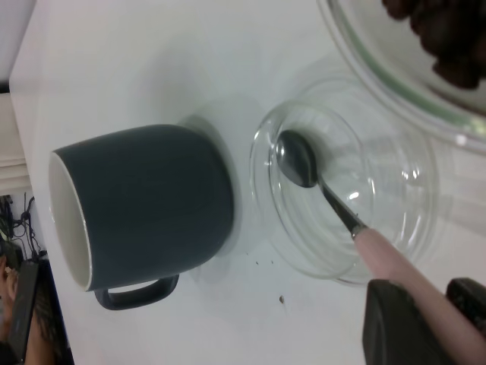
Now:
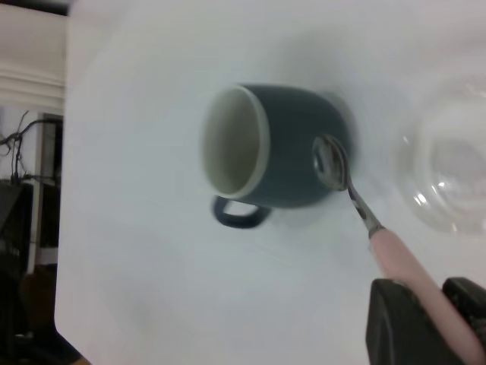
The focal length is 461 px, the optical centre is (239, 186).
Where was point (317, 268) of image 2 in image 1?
[245, 330]
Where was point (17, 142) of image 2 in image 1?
[27, 221]
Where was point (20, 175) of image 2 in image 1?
[37, 252]
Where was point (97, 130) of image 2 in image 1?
hidden
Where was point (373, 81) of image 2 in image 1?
[226, 92]
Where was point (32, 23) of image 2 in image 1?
out of view
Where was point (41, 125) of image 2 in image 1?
hidden
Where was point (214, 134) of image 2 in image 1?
[64, 208]
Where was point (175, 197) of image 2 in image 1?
hidden
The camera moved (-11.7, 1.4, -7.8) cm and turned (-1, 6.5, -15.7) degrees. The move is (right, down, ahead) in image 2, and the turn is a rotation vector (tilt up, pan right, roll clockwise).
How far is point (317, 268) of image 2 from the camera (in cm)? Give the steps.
Same point in image 1: (245, 330)
Lens distortion: small
Without the rotation = (245, 330) rotated by (1, -6.5, 15.7) degrees = (155, 312)
Parallax in x = 155 - 317 = -162 px
Pixels from centre = 155 - 239 = -84 px
Depth = (focal length · move right - pixels from centre · move ahead) / parallax = (461 · (-11.7) - (-84) · (-7.8)) / (-162) = (-5393.7 - 655.2) / (-162) = -6048.9 / (-162) = 37.3 cm
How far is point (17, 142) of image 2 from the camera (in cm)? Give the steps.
Same point in image 1: (27, 221)
Lens distortion: small
Without the rotation = (27, 221) rotated by (1, -6.5, 15.7) degrees = (-40, 145)
Parallax in x = -40 - 17 = -57 px
Pixels from centre = -40 - 239 = -279 px
Depth = (focal length · move right - pixels from centre · move ahead) / parallax = (461 · (-11.7) - (-279) · (-7.8)) / (-57) = (-5393.7 - 2176.2) / (-57) = -7569.9 / (-57) = 132.8 cm
